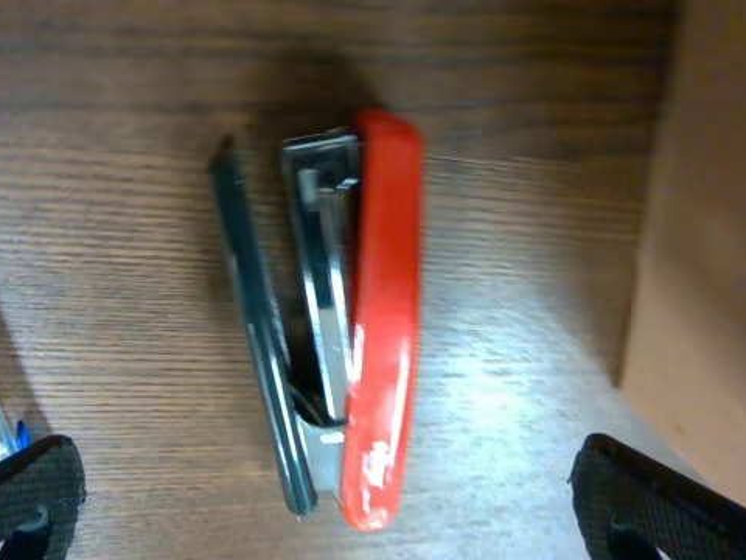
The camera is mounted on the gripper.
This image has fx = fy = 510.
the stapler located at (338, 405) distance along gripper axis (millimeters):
23
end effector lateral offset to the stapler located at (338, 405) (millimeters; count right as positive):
2
